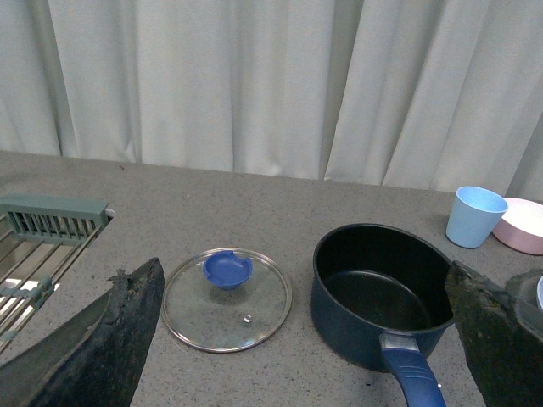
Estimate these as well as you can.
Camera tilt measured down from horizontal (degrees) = 32
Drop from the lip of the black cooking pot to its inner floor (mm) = 81
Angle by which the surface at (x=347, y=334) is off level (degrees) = 84
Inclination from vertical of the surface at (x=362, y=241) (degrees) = 1
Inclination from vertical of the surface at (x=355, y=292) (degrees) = 88
